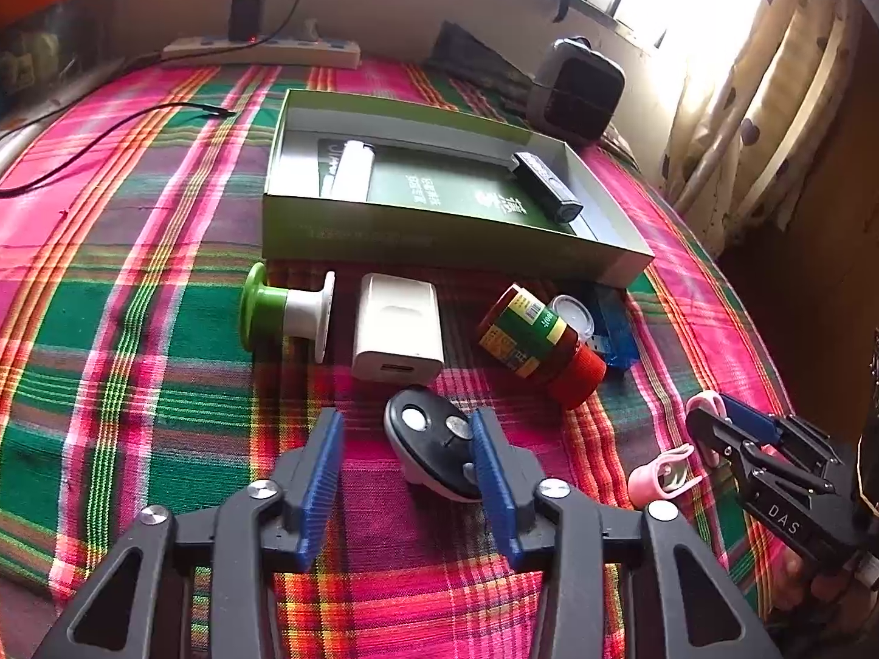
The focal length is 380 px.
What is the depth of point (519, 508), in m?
0.070
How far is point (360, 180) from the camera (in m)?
0.203
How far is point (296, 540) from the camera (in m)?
0.065
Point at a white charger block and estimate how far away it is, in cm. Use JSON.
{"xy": [396, 333], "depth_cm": 13.6}
